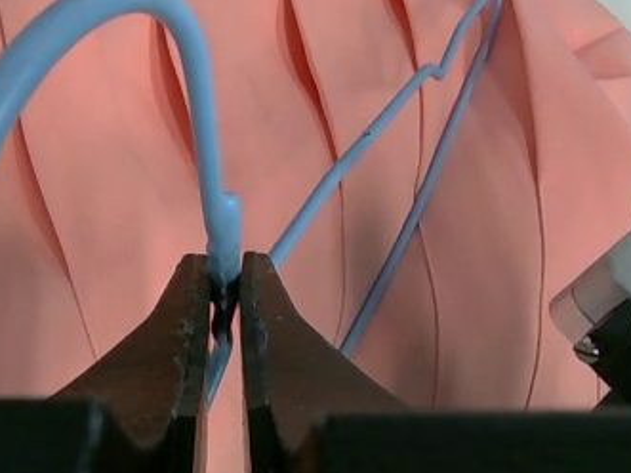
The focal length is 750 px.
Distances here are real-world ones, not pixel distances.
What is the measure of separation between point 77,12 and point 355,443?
0.219 feet

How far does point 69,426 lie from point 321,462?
1.1 cm

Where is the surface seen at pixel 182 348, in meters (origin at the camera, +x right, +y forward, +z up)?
(-0.017, 0.096, -0.014)

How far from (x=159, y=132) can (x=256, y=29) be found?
6.0cm

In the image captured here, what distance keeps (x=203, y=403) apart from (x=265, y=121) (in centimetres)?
19.6

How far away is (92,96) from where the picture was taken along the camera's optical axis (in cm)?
21.8

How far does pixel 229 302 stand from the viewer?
0.117 meters

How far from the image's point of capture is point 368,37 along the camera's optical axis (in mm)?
297

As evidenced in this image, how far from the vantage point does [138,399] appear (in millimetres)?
79

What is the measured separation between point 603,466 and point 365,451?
0.010 metres

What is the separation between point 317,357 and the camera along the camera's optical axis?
0.313ft

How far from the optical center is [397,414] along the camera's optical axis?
0.114ft

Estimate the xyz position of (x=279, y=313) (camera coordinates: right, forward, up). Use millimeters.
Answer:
(-6, 112, -11)

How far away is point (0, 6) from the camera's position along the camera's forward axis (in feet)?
0.652

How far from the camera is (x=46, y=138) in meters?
0.208

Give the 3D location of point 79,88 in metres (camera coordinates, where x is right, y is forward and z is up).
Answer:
(-0.071, 0.215, 0.045)

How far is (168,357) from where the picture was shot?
3.65 inches

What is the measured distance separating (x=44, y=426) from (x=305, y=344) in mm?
68
